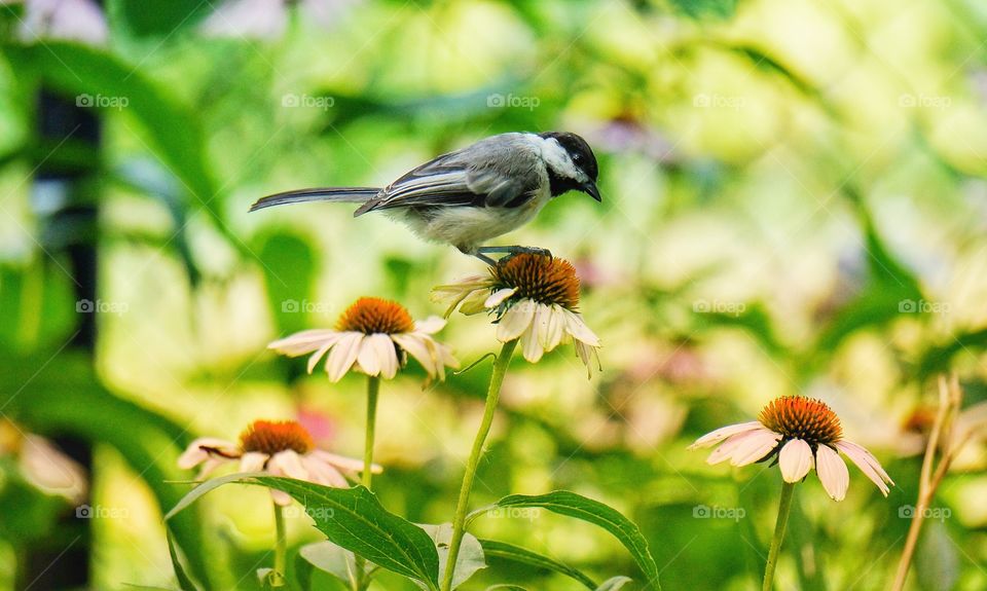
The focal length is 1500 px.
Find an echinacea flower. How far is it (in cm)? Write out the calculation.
Pixel: (796, 445)
Endpoints: (697, 439), (892, 482)
Apparent size = √((892 - 697)² + (482 - 439)²) = 200 px
Real size ≈ 6.2 cm
Distance from the camera = focal length · real size / apparent size = 1500 · 6.2 / 200 = 46.5 cm
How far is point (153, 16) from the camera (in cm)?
69.9
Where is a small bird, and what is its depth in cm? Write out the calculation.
Pixel: (475, 190)
Endpoints: (250, 209), (595, 172)
Apparent size = √((595 - 250)² + (209 - 172)²) = 347 px
Real size ≈ 14.3 cm
Distance from the camera = focal length · real size / apparent size = 1500 · 14.3 / 347 = 61.8 cm
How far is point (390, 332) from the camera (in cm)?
52.2
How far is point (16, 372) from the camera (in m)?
0.669
